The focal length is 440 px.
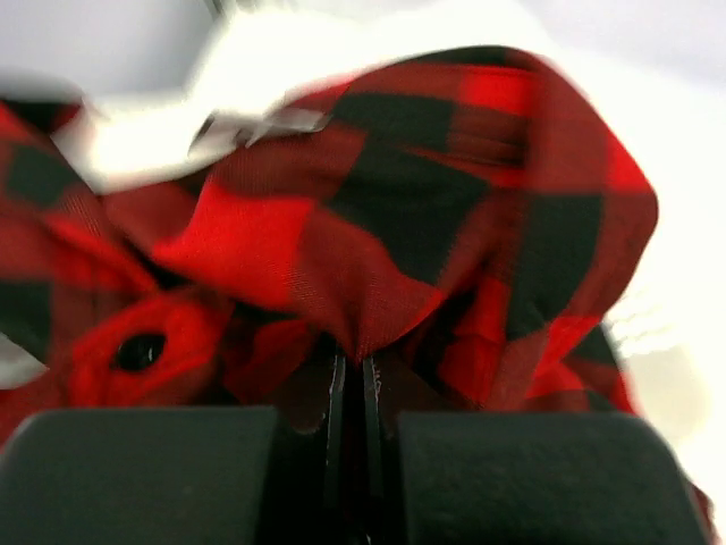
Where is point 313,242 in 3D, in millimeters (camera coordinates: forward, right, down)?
(122, -14, -9)

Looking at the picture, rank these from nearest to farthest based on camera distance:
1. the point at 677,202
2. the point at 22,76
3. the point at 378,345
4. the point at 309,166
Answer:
the point at 378,345 < the point at 309,166 < the point at 22,76 < the point at 677,202

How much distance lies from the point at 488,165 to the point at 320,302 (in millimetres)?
68

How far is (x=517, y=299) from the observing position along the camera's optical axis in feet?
0.371

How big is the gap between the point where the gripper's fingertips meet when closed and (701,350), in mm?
260

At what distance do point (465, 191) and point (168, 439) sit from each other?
0.117 metres

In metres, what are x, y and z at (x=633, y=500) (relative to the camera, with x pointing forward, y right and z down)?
(0.030, 0.019, 0.015)

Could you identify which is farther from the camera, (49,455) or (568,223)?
(568,223)

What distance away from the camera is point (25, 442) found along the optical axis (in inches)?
1.30

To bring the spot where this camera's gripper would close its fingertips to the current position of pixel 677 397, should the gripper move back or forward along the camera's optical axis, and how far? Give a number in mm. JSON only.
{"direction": "forward", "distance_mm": 129}

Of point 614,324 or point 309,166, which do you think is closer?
point 309,166

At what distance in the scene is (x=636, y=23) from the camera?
305mm

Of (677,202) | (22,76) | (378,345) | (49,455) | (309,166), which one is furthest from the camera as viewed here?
(677,202)

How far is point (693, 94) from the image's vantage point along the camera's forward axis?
0.323 meters

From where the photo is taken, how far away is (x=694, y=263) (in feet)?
0.968

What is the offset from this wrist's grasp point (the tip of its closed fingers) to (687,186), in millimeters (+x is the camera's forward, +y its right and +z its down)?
(157, 229, -82)

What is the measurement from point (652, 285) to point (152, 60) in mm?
417

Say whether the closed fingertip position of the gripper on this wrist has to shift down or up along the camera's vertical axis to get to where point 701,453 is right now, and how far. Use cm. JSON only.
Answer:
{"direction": "down", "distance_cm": 9.0}

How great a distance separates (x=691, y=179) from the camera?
0.307m

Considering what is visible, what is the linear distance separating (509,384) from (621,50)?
0.335 meters

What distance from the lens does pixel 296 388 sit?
8.8 centimetres

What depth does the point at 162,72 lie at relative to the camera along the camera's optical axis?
0.364 metres

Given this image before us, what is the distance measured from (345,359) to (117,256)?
8.9cm

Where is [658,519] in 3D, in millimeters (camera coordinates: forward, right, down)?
(29, 20, 16)

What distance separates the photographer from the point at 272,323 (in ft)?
0.434

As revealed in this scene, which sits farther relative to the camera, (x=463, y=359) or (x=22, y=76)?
(x=22, y=76)

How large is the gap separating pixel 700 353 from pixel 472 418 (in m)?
0.327
